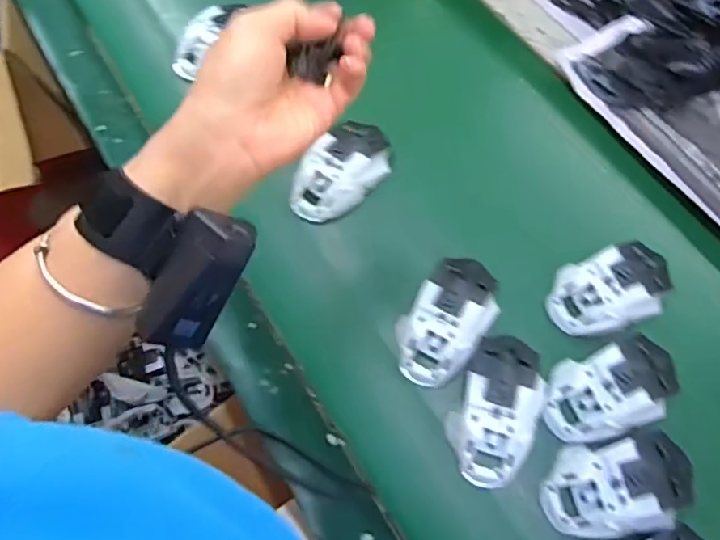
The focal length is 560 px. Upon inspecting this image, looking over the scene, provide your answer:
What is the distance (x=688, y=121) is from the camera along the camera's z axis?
1.790 feet

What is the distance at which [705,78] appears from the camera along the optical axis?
0.555 m

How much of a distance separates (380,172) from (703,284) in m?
0.317

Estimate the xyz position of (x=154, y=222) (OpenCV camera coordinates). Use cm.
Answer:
(-10.0, -2.5, 28.9)

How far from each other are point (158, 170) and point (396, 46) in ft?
1.425

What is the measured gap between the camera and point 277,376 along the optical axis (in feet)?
1.617

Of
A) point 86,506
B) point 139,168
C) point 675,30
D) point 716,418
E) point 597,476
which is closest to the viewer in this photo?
point 86,506

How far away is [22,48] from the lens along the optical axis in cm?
76.0

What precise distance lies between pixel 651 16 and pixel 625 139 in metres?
0.174

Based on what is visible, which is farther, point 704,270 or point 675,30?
point 675,30

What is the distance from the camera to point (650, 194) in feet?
1.659

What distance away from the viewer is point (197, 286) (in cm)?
27.0

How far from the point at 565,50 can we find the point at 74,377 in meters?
0.556

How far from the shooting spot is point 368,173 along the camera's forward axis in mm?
540

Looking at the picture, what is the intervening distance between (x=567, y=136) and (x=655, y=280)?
0.577 feet

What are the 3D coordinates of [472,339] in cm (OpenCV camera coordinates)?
(9.7, 5.7, 46.6)

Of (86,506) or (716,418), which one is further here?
(716,418)

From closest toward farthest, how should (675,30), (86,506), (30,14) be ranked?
(86,506), (675,30), (30,14)

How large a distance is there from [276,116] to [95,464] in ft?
0.598

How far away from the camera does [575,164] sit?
21.50 inches

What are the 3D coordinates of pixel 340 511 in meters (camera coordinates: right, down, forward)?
(-0.012, 0.183, 0.445)

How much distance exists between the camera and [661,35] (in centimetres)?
57.1

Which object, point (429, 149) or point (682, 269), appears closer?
point (682, 269)
